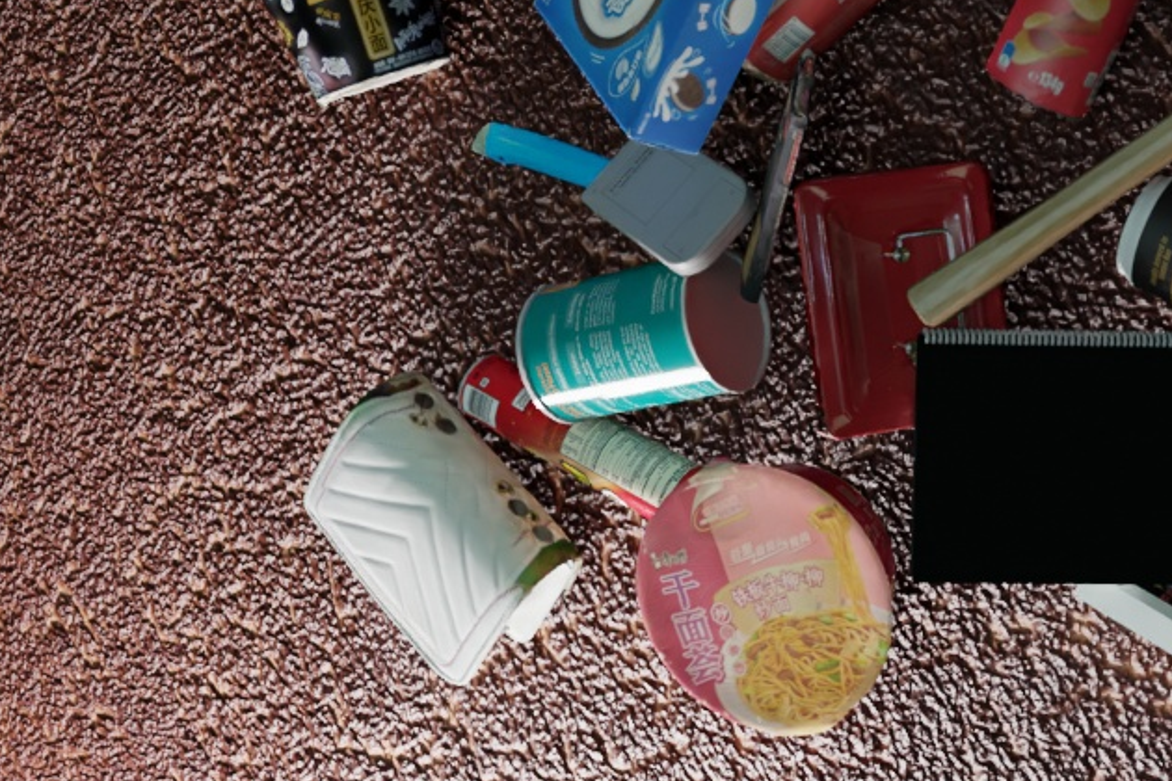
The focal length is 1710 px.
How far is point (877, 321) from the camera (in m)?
0.997
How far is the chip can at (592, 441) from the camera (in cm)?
122.8
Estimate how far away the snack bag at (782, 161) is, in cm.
109.5
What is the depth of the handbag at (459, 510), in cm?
126.8
